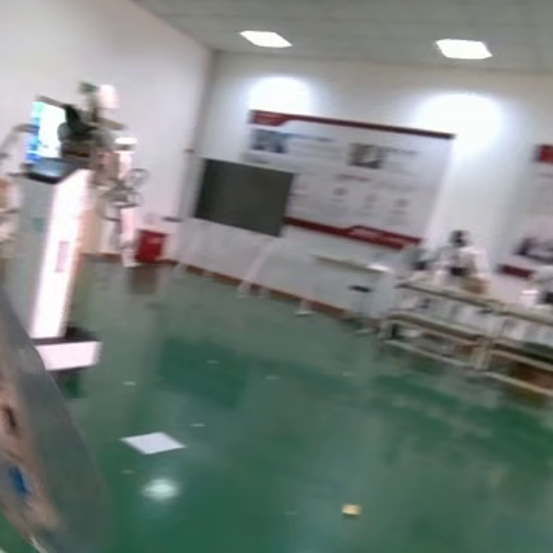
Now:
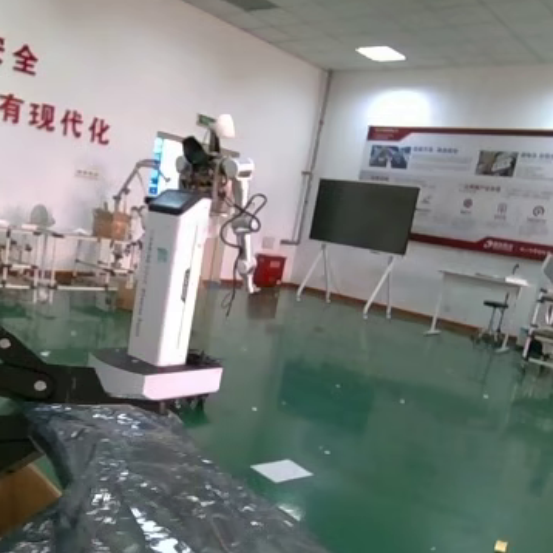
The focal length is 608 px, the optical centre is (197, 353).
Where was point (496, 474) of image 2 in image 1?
[354, 446]
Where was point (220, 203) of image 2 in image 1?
[98, 175]
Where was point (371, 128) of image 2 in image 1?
[254, 112]
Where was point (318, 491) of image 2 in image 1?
[189, 463]
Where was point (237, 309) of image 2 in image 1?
[116, 284]
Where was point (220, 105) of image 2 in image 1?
[105, 74]
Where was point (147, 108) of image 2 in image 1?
[27, 70]
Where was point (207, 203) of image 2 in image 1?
[86, 174]
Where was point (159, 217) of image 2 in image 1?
[35, 185]
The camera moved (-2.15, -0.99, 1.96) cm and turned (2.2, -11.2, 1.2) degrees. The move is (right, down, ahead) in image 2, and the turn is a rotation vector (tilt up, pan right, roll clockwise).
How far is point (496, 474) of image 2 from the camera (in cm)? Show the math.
In image 1: (354, 446)
Lens distortion: small
Corrected for the turn = (354, 446) rotated by (-2.2, 11.2, -1.2) degrees = (493, 473)
Parallax in x = 493 − 496 = -3 px, too small to triangulate
Depth ≈ 308.2 cm
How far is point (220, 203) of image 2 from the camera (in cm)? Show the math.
In image 1: (98, 175)
Lens distortion: small
Corrected for the turn = (98, 175) rotated by (-2.2, 11.2, -1.2) degrees = (215, 203)
Parallax in x = 215 − 220 = -5 px, too small to triangulate
Depth ≈ 324.8 cm
